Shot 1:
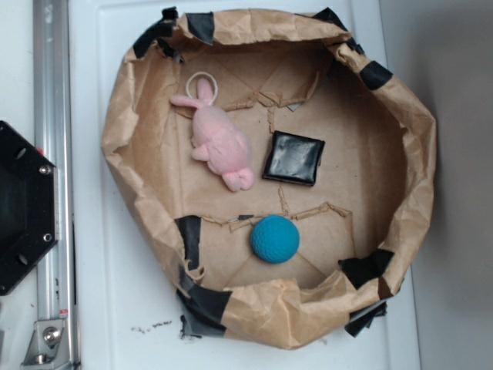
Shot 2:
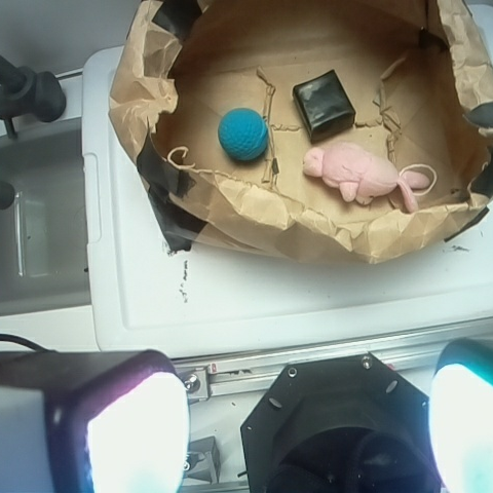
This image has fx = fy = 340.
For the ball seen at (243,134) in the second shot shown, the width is 4.2 centimetres.
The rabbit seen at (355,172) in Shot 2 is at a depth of 28.7 centimetres.
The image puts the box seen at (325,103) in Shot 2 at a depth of 29.2 centimetres.
